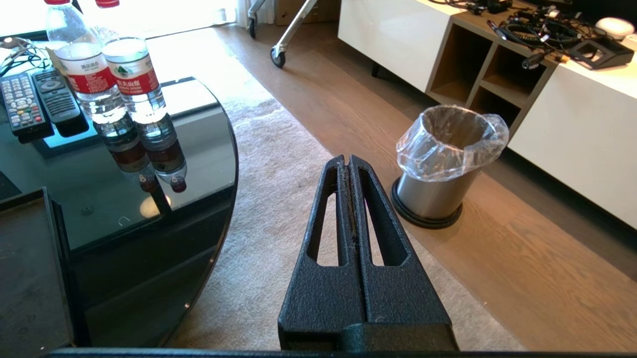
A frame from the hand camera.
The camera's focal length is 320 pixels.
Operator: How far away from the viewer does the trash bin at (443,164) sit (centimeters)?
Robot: 77.8 cm
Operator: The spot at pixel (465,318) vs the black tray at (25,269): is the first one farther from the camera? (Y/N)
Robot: Y
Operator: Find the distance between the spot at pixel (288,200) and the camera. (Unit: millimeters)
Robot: 1043 mm
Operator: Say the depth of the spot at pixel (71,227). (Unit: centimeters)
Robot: 38.4 cm
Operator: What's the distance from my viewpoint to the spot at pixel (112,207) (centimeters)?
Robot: 40.8 cm
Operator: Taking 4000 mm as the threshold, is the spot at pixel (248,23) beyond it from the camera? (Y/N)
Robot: N
